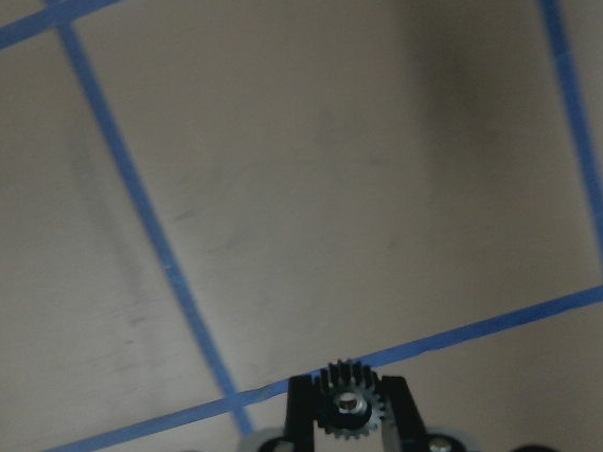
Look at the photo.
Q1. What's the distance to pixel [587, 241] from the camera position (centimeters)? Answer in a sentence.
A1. From the lens, pixel [587, 241] is about 27.7 cm away.

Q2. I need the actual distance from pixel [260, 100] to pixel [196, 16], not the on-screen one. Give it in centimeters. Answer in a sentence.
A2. Pixel [260, 100] and pixel [196, 16] are 5.2 cm apart.

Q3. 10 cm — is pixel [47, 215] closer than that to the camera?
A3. no

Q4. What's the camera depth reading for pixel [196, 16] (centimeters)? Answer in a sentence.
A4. In camera coordinates, pixel [196, 16] has a depth of 25.5 cm.

